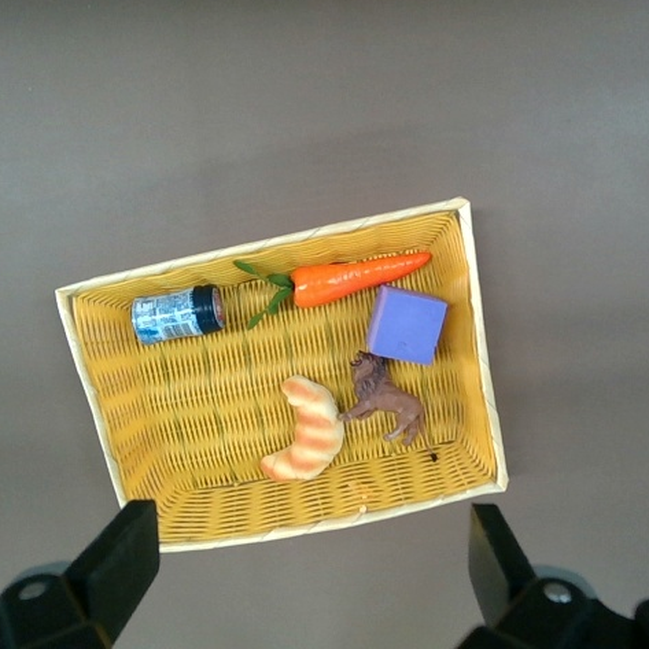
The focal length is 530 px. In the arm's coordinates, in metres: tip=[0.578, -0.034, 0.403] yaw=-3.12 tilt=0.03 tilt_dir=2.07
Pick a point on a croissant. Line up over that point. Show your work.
Croissant: at (319, 435)
Spot straight below the gripper: (335, 324)
Error right in the image: about -0.018 m
Error up in the image: about -0.113 m
Image right, in the arm's axes = (cos(yaw), sin(yaw)) = (cos(-3.12), sin(-3.12)) = (-1.000, -0.022)
Image up, in the arm's axes = (-sin(yaw), cos(yaw)) = (0.022, -1.000)
Move = error right * image right + error up * image up = -0.018 * (-1.000, -0.022) + (-0.113) * (0.022, -1.000) = (0.016, 0.113) m
Target = tip + move = (0.578, -0.034) + (0.016, 0.113) = (0.594, 0.079) m
Distance to move = sqrt(0.016^2 + 0.113^2) = 0.114 m
Lined up to begin with (within 0.02 m)? 0.114 >= 0.02, so no
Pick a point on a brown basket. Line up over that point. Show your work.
Brown basket: at (188, 409)
Spot straight below the gripper: (335, 324)
Error right in the image: about -0.160 m
Error up in the image: about -0.092 m
Image right, in the arm's axes = (cos(yaw), sin(yaw)) = (cos(-3.12), sin(-3.12)) = (-1.000, -0.022)
Image up, in the arm's axes = (-sin(yaw), cos(yaw)) = (0.022, -1.000)
Move = error right * image right + error up * image up = -0.160 * (-1.000, -0.022) + (-0.092) * (0.022, -1.000) = (0.158, 0.096) m
Target = tip + move = (0.578, -0.034) + (0.158, 0.096) = (0.736, 0.062) m
Distance to move = sqrt(0.158^2 + 0.096^2) = 0.185 m
Lined up to begin with (within 0.02 m)? 0.185 >= 0.02, so no
